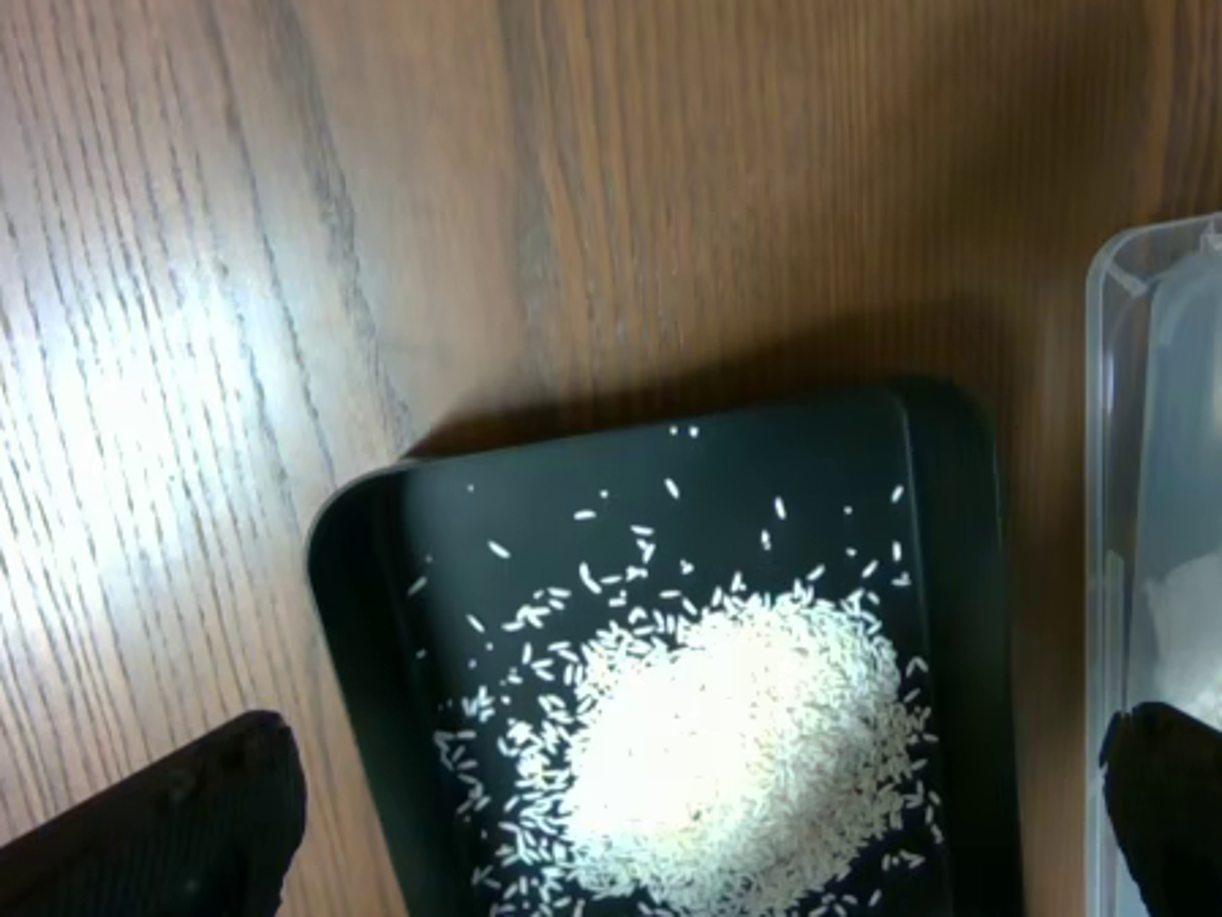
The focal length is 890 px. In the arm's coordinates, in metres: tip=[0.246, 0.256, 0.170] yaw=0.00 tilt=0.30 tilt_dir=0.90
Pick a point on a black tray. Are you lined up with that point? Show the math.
Black tray: pixel (820, 453)
Going straight down, the gripper lands at: (583, 421)
Offset right in the picture: about 0.074 m
Offset up in the picture: about -0.011 m
Picture right, in the arm's axes = (cos(yaw), sin(yaw)) = (cos(0.00), sin(0.00)) = (1.000, 0.000)
Picture up, in the arm's axes = (-sin(yaw), cos(yaw)) = (0.000, 1.000)
Move = offset right * picture right + offset up * picture up = 0.074 * (1.000, 0.000) + (-0.011) * (0.000, 1.000) = (0.074, -0.011) m
Goal = tip + move = (0.246, 0.256) + (0.074, -0.011) = (0.320, 0.245) m
Length of the move = sqrt(0.074^2 + (-0.011)^2) = 0.075 m
Lined up (within 0.02 m)? 0.075 >= 0.02, so no
